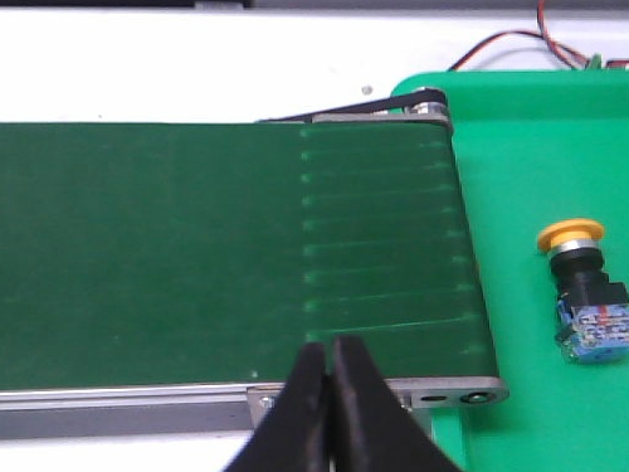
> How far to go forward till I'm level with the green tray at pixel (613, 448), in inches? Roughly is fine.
6in
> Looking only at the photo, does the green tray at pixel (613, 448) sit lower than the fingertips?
yes
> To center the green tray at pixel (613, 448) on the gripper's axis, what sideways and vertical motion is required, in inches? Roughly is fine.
6in right, then 6in down
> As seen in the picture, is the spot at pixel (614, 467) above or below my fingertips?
below
